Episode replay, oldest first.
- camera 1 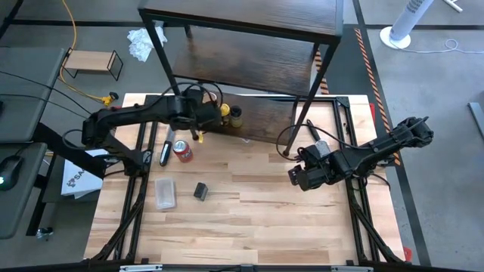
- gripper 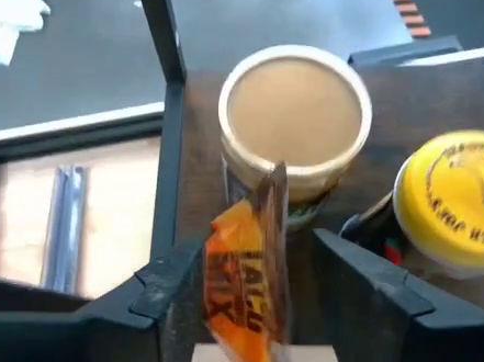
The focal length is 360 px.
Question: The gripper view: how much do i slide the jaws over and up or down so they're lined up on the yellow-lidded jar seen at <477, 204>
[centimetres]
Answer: right: 8; up: 1

